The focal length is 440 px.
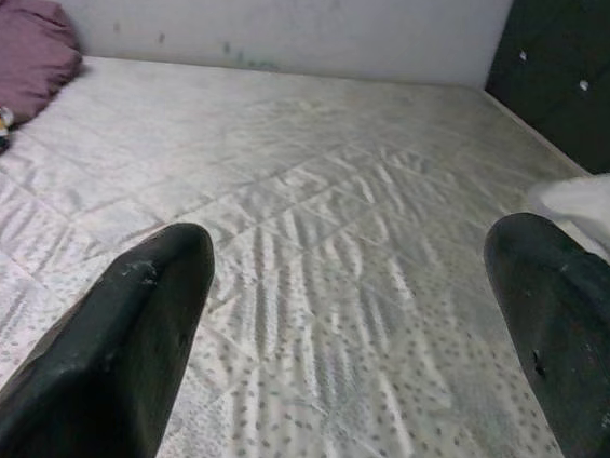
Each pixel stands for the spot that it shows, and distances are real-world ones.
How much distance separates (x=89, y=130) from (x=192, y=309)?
3.011 feet

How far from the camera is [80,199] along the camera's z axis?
0.705 m

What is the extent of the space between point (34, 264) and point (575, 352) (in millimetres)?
646

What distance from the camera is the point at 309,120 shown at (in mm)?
1053

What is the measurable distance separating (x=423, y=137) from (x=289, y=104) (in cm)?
34.8

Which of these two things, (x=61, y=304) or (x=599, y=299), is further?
(x=61, y=304)

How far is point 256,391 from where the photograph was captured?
465 millimetres

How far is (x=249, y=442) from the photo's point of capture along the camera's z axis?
0.421 m

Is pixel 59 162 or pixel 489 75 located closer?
pixel 59 162

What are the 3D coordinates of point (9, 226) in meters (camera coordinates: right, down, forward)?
(-0.416, -0.004, 0.636)

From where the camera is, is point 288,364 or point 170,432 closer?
point 170,432

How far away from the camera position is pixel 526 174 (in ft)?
3.128

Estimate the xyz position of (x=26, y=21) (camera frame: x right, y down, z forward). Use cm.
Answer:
(-67.9, -50.8, 109.1)

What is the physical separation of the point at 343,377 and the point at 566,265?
44.3cm

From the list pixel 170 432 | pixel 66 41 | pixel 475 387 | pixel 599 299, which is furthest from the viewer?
pixel 66 41

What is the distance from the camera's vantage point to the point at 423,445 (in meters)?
0.433

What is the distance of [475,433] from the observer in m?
0.449

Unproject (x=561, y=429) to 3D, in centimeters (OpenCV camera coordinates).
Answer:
(4.4, 3.4, 7.4)

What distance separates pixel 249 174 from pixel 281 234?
18.9 cm

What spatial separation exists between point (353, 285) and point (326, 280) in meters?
0.038

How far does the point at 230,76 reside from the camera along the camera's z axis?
1.236m

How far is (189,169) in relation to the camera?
31.97 inches

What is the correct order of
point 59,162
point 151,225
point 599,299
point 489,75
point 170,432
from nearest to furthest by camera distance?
1. point 599,299
2. point 170,432
3. point 151,225
4. point 59,162
5. point 489,75
